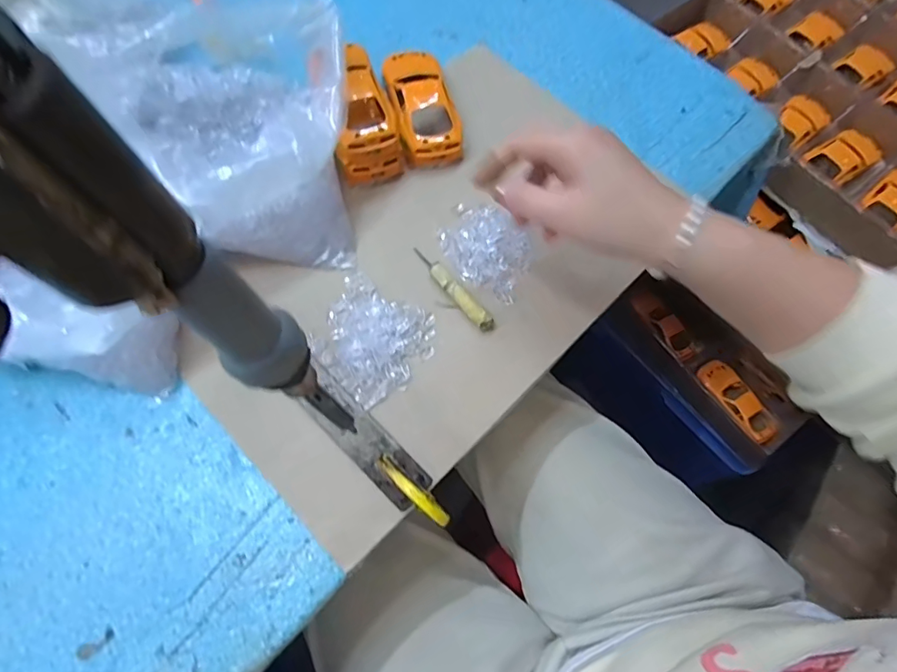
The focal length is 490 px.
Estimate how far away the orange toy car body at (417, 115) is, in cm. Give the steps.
Edges: (405, 52), (442, 164)
True size across the line of sight ≈ 10.7 cm
Size in pixels = sqrt((442 - 405)^2 + (164 - 52)^2) = 118 px
Distance from the camera = focal length * true size / size in pixels = 490 * 10.7 / 118 = 44.4 cm
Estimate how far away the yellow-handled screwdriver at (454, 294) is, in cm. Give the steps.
Edges: (413, 248), (492, 330)
True size across the line of sight ≈ 8.8 cm
Size in pixels = sqrt((492 - 413)^2 + (330 - 248)^2) = 114 px
Distance from the camera = focal length * true size / size in pixels = 490 * 8.8 / 114 = 37.8 cm
